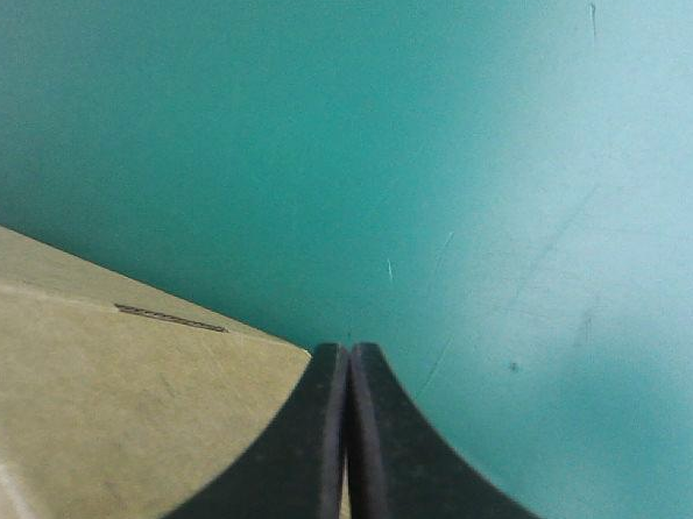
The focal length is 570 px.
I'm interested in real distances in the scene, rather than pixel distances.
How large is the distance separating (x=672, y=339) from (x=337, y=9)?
24.6 centimetres

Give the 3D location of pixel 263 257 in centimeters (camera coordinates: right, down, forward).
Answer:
(-4.7, -0.1, 32.6)

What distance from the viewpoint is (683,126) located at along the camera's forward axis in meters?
0.24

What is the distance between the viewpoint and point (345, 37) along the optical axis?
0.33 meters

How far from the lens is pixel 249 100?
1.144 ft

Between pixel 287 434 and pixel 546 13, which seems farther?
pixel 546 13

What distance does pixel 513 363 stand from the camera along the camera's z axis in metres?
0.26

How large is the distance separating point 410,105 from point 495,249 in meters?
0.09

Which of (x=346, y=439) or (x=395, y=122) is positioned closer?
(x=346, y=439)

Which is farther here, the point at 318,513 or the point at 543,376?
the point at 543,376

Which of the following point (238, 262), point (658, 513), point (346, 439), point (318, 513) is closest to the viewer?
point (318, 513)

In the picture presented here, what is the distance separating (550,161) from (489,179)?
0.03 meters

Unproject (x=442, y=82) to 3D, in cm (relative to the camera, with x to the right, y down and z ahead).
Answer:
(5.0, -9.4, 30.0)

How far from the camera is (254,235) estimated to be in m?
0.33

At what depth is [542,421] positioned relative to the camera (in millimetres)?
252

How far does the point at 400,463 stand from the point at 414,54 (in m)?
0.27

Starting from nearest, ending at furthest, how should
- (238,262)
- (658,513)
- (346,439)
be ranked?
(346,439)
(658,513)
(238,262)

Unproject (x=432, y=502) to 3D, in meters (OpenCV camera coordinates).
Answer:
(0.010, 0.028, 0.068)

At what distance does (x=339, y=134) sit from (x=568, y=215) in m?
0.13

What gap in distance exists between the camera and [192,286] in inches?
13.43

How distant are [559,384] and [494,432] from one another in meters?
0.04

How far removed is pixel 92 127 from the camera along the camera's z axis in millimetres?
394

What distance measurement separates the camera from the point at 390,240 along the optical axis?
297 millimetres
